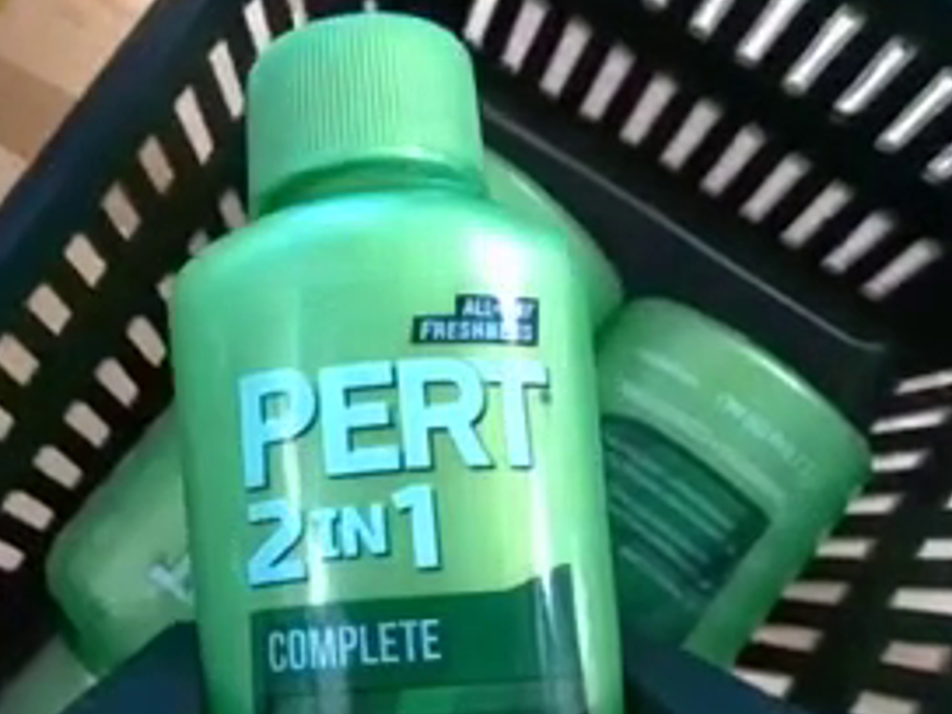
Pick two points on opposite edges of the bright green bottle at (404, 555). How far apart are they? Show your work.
True span: about 3.4 cm
Opposite edges: (194, 563), (606, 549)
Apparent span = sqrt((606 - 194)^2 + (563 - 549)^2) = 412 px
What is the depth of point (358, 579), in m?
0.087
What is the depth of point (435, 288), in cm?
9.1
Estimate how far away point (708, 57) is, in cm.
14.7
